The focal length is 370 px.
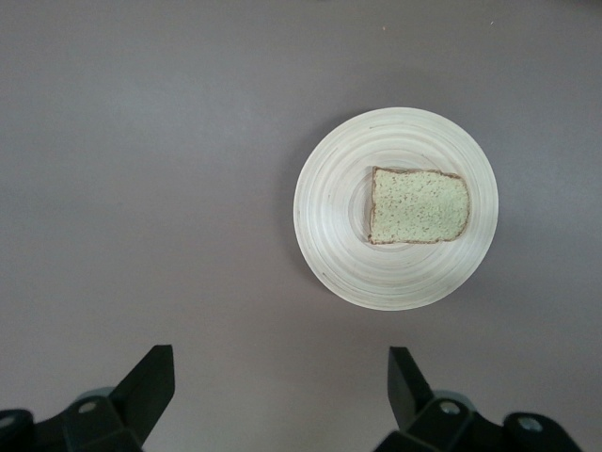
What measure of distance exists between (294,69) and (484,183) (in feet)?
1.077

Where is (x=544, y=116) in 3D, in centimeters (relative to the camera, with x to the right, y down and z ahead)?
(36.4, -17.2, 54.7)

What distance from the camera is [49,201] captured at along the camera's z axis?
58.6cm

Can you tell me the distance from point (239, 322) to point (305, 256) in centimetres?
17.5

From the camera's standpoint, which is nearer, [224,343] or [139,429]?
[139,429]

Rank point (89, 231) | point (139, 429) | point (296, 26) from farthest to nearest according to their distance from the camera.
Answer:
1. point (89, 231)
2. point (296, 26)
3. point (139, 429)

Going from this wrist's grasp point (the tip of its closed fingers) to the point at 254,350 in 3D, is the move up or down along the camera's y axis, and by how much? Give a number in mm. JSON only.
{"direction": "down", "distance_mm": 145}

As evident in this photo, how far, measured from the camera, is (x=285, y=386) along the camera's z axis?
638 mm

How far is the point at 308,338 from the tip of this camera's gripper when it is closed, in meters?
0.474

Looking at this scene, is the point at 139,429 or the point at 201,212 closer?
the point at 139,429

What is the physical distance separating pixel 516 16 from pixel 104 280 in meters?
0.757

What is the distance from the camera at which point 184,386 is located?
0.642 meters

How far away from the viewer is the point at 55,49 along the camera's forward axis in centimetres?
54.3

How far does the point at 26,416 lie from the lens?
3.95 inches

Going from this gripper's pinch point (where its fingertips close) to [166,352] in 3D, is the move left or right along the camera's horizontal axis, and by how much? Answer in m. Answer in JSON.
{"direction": "left", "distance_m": 0.047}

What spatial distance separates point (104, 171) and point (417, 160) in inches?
19.16

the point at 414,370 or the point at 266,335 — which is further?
the point at 266,335

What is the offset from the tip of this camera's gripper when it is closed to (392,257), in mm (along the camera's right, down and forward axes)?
(150, -19, 411)

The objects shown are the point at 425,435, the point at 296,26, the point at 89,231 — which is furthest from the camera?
the point at 89,231

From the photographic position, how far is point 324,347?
0.624 metres

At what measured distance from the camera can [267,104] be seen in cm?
55.3

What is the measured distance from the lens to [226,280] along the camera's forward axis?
60.5cm

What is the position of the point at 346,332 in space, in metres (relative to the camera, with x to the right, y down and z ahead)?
(0.072, 0.174, 0.619)

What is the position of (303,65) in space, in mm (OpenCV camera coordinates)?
(-1, -245, 542)

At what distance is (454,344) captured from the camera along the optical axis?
2.027ft

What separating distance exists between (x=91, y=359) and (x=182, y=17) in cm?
58.4

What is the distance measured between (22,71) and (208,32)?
0.292 m
